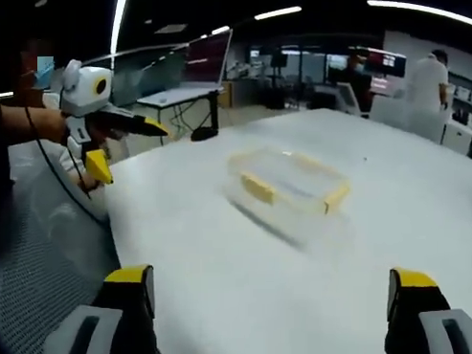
Measured point to point, the point at x=320, y=292 and the container at x=288, y=186 are 0.223 metres apart.
Checking the point at x=334, y=111 against the container at x=288, y=186, the one with less depth is the container at x=288, y=186.
The vector from the point at x=334, y=111 to the point at x=187, y=235 has a length of 1.096 metres.
The point at x=354, y=155 lies at a distance from the point at x=157, y=260 of about 0.524 metres.
In this image, the depth of the point at x=354, y=155 is roughly 0.486 metres.
